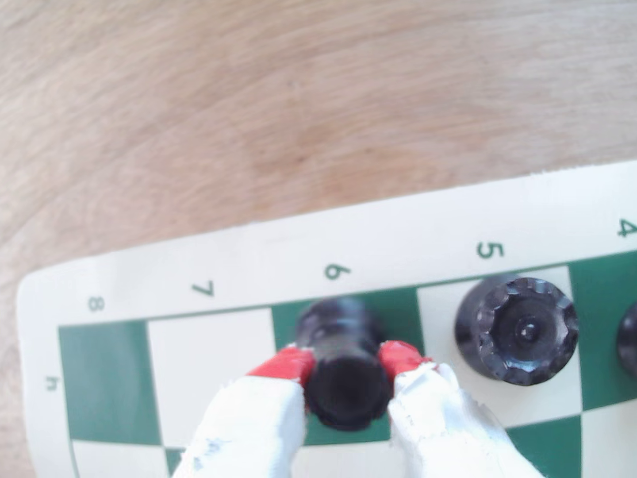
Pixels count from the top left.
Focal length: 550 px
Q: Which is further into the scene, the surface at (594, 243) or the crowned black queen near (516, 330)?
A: It would be the surface at (594, 243).
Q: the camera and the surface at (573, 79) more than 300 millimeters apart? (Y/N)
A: N
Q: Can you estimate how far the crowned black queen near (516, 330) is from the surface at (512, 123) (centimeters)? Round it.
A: About 7 centimeters.
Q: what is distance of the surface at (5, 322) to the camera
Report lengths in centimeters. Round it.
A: Roughly 17 centimeters from the viewpoint.
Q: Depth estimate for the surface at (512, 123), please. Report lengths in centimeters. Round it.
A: 13 centimeters or so.
